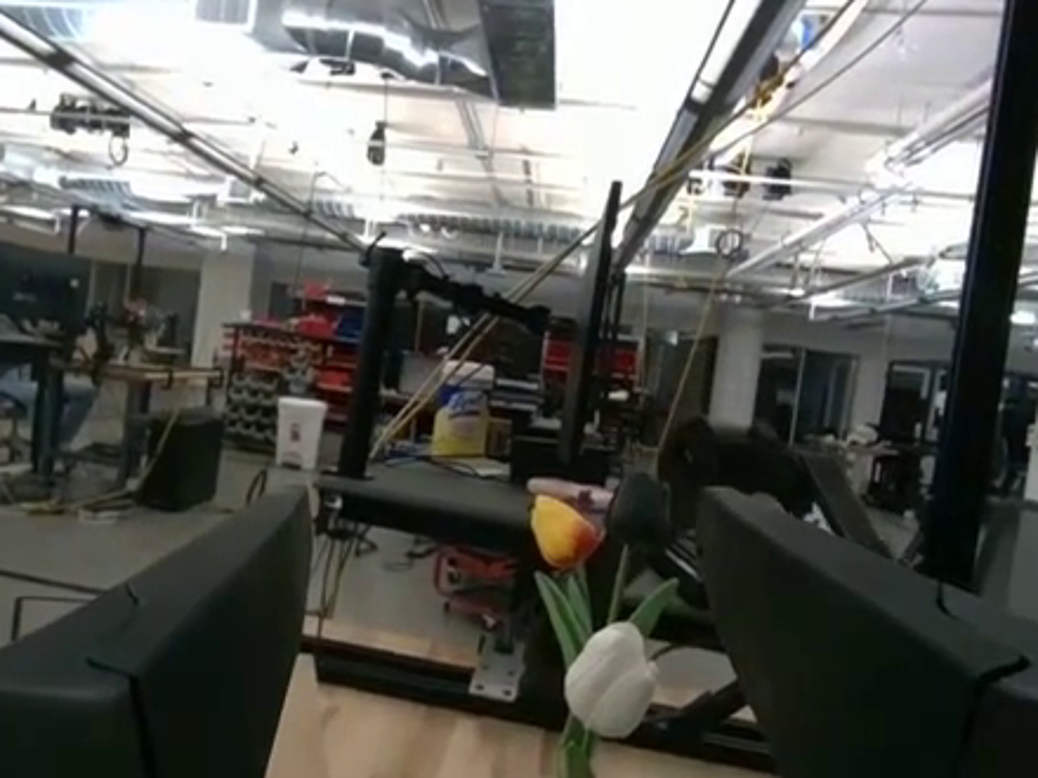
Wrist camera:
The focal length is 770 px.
### Would you mind estimating how wide the white tulip is? Don't use digits.
thirty-three millimetres

### How much distance separates the camera from the bloom at (565,531)? Don't use digits.
four hundred forty-nine millimetres

### What's the camera depth reading for the white tulip? Don't use digits.
three hundred eleven millimetres

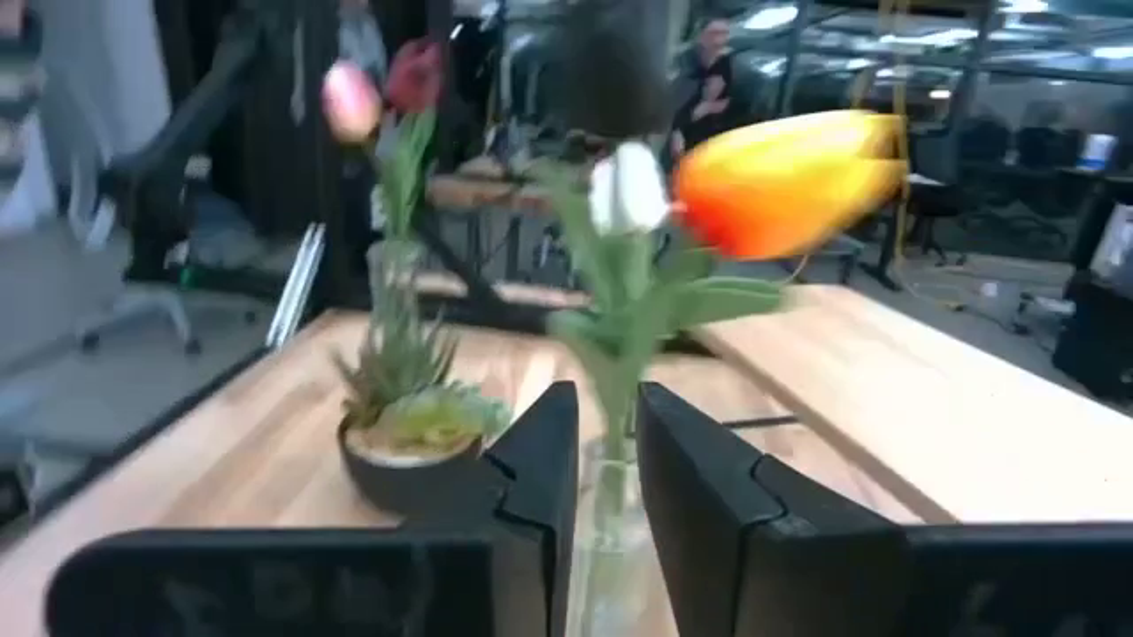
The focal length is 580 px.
### Would you mind estimating how wide the pink flower at (351,99) is? Don't use digits.
thirty-nine millimetres

### How much distance separates the camera from the pink flower at (351,99)? Don't use digits.
three hundred ninety-six millimetres

